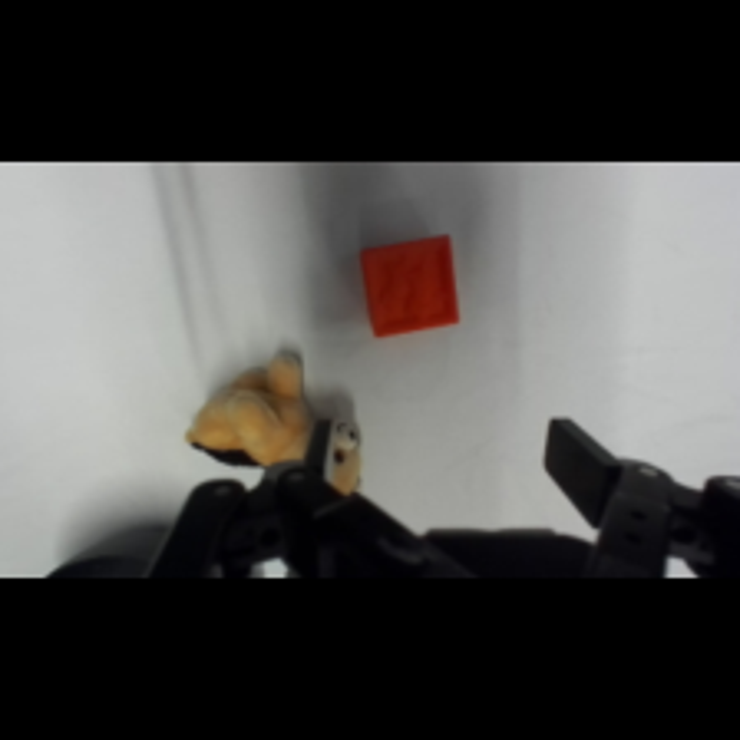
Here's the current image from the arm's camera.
Answer down or up: on screen, which way is the red cube seen at (411, 285) from the figurine?
up

Move the figurine, not the camera: which way, horizontally, gets it centred in the image?
right

When the figurine is moved to the red cube seen at (411, 285), does it go right or left in the photo?
right

Is the gripper opening of 1.7 inches too narrow to fit around the red cube seen at (411, 285)? Reply YES or NO.
YES

